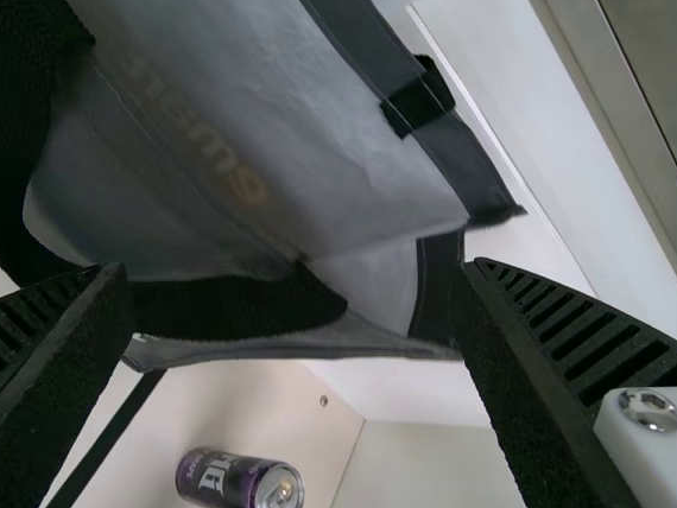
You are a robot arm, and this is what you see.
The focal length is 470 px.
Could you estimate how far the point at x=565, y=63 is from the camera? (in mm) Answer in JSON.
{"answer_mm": 393}
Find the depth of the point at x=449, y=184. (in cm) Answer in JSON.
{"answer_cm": 28.6}
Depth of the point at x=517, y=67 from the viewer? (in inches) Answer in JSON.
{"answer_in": 16.0}
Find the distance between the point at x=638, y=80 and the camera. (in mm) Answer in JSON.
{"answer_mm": 382}
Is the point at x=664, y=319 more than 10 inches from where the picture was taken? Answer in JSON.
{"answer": true}
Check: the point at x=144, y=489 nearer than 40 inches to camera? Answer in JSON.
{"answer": true}
